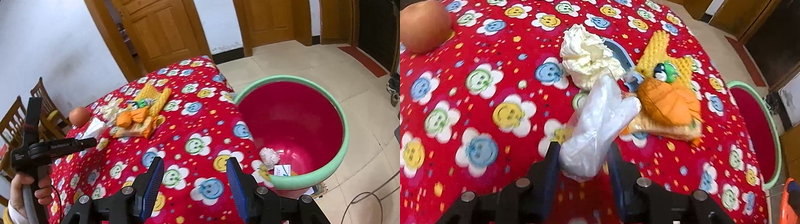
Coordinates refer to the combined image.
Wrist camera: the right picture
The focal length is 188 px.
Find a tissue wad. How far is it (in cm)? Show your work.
Position in the image: (588, 58)
Edges: (567, 73), (606, 45)
Apparent size = √((606 - 567)² + (73 - 45)²) = 48 px
Physical size ≈ 4.2 cm
Distance = focal length · physical size / apparent size = 188 · 4.2 / 48 = 16.4 cm
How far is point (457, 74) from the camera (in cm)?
16.1
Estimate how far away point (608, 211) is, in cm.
12.9
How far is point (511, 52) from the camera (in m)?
0.190
